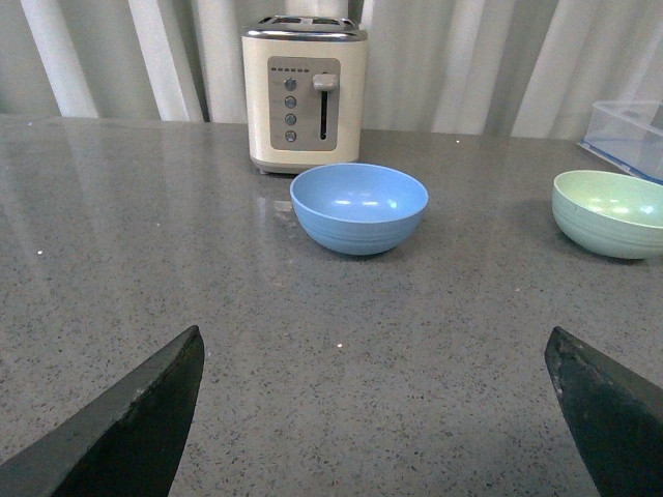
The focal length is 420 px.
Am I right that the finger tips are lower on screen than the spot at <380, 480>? No.
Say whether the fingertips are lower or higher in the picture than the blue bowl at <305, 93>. In the picture, the fingertips appear lower than the blue bowl at <305, 93>.
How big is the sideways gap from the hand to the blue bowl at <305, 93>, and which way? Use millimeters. 39 millimeters left to line up with the blue bowl at <305, 93>.
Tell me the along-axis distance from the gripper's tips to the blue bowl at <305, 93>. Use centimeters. I'd say 44.7 centimeters.
